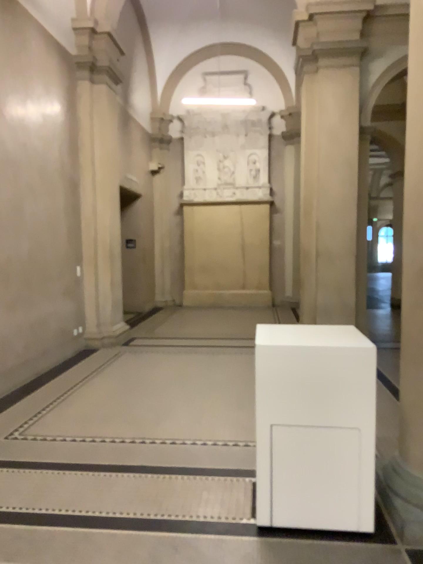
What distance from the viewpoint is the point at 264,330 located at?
103 inches

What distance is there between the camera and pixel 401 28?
2633 mm

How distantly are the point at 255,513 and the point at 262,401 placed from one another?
0.69 metres

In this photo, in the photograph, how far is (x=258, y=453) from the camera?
7.94ft

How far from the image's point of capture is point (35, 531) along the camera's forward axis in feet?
8.01

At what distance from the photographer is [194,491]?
2.83m

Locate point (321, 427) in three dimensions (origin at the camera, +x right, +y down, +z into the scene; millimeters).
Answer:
(559, 752, 2381)

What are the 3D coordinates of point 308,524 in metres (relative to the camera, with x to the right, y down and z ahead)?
(0.50, 1.27, 2.42)

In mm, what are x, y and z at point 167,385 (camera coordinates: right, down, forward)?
(-474, 1110, 4914)

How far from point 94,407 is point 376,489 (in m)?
2.61

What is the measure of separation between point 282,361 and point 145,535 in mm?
1163

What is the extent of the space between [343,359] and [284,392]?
344 millimetres

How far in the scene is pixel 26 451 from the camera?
3.40 meters

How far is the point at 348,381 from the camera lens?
2348mm

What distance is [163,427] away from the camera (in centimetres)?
381

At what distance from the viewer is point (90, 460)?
3.24 m
